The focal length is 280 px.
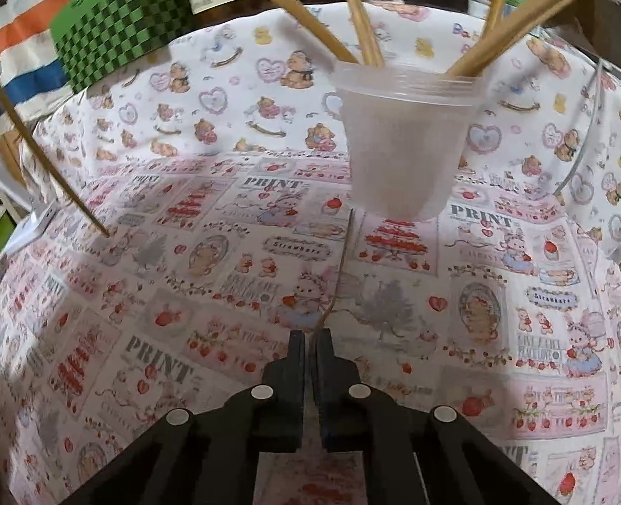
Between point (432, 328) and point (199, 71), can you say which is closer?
point (432, 328)

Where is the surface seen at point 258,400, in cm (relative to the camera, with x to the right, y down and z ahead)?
(-1.5, 4.3, 7.1)

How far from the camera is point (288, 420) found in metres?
0.067

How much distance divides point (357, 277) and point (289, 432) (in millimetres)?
104

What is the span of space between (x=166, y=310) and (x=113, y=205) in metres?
0.192

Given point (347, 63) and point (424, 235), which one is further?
point (424, 235)

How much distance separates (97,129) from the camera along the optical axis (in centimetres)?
28.3

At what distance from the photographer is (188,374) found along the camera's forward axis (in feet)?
0.403

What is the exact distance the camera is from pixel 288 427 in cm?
6.4

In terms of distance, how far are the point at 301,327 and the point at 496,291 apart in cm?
11.7

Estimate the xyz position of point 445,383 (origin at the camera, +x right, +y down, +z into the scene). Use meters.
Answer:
(0.064, 0.061, 0.107)

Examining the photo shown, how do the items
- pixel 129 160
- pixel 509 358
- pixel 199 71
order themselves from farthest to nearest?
1. pixel 129 160
2. pixel 199 71
3. pixel 509 358

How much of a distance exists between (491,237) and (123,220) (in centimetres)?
32.3

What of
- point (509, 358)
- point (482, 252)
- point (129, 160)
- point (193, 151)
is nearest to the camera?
point (509, 358)

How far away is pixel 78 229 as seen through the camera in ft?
0.775

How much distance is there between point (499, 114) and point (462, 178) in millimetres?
71

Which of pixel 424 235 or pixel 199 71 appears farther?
pixel 199 71

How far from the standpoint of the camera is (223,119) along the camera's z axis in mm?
256

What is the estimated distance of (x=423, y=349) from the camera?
0.396ft

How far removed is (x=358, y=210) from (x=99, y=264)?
22.4 centimetres

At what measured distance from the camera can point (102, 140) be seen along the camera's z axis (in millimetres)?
301

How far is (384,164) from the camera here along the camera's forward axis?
156 millimetres

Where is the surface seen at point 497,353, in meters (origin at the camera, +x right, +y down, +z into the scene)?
(0.097, 0.051, 0.111)
